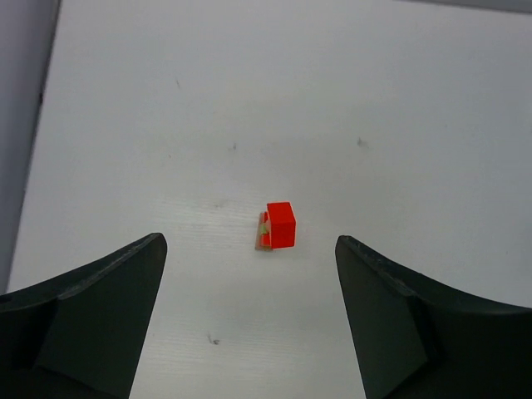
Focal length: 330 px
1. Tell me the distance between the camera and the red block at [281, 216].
Its depth is about 332mm.
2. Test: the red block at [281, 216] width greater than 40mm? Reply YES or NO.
NO
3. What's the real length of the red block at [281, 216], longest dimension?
47mm.
